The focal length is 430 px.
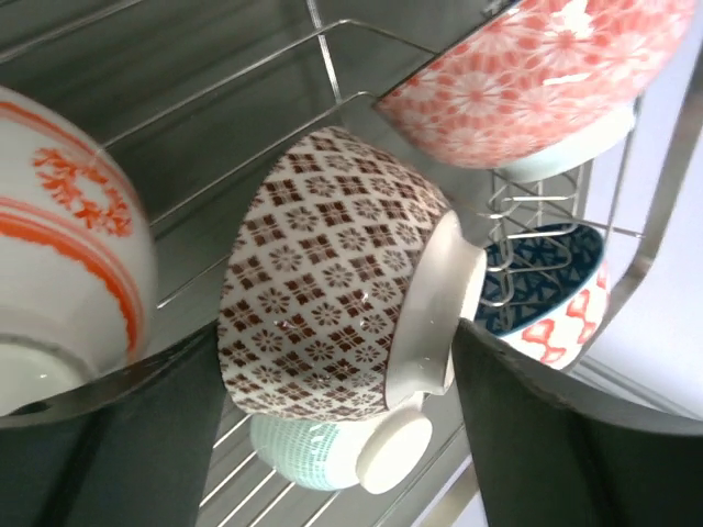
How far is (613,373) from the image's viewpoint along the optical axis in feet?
2.25

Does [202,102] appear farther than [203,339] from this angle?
Yes

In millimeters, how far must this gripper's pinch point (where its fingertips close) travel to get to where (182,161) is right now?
92

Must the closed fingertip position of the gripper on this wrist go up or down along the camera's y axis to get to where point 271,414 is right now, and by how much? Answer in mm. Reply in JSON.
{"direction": "down", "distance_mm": 24}

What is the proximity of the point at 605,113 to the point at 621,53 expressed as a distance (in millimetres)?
20

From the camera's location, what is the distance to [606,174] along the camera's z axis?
473 mm

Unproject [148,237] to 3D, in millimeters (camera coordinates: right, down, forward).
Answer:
(-59, -9, 126)

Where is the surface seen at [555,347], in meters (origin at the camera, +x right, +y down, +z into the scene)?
(0.104, 0.041, 0.218)

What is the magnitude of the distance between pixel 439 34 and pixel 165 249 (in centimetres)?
18.5

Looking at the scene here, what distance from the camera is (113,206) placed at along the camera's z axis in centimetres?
10.8

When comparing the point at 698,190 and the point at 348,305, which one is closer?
the point at 348,305

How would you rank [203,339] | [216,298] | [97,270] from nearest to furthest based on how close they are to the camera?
[97,270], [203,339], [216,298]

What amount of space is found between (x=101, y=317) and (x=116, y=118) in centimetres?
8.5

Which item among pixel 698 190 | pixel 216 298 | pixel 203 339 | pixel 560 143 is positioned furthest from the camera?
pixel 698 190

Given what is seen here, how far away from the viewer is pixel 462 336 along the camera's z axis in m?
0.13

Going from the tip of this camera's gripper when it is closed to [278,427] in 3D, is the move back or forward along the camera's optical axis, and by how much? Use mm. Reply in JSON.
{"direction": "forward", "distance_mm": 65}

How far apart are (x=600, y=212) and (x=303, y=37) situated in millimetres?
460

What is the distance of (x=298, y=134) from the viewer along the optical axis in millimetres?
202

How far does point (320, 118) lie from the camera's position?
205mm

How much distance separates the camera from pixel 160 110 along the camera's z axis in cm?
15.8

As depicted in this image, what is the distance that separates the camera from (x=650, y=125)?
16.12 inches

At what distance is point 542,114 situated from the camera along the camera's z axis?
128 millimetres

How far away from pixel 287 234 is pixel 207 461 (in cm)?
6.7

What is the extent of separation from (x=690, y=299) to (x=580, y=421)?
57.1 cm

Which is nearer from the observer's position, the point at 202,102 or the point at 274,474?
the point at 202,102

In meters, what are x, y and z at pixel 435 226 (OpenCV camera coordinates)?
(0.023, -0.011, 0.118)

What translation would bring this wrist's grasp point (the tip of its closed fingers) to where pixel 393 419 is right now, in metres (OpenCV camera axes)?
(0.025, 0.056, 0.065)
